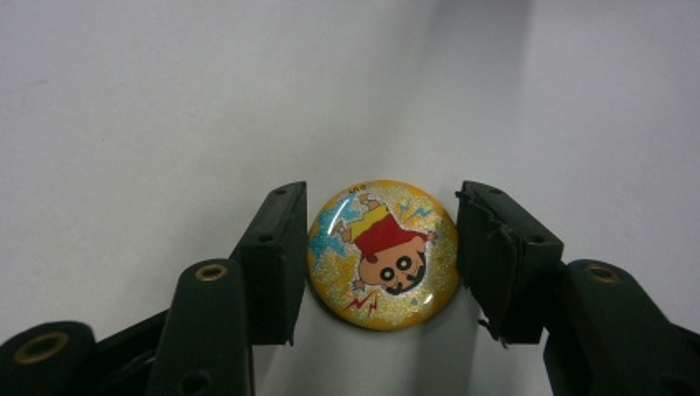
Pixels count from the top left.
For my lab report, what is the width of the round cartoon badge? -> 0.037 m
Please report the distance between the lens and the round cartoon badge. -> 0.092 m
